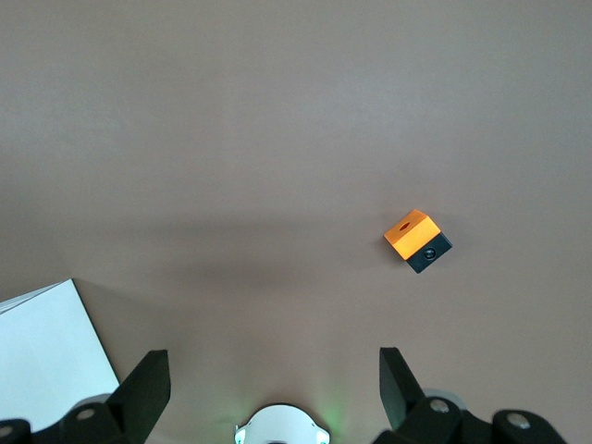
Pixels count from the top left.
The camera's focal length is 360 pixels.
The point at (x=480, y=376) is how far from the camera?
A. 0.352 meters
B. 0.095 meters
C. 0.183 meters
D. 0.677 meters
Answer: D
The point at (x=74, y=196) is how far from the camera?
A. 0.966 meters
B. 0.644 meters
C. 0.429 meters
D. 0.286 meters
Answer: B
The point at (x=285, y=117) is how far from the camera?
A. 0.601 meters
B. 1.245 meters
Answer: A
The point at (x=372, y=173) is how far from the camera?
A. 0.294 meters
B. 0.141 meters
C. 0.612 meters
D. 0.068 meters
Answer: C
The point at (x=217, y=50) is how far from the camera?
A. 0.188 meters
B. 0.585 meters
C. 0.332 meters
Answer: B
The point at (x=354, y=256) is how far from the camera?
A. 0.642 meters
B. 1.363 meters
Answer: A
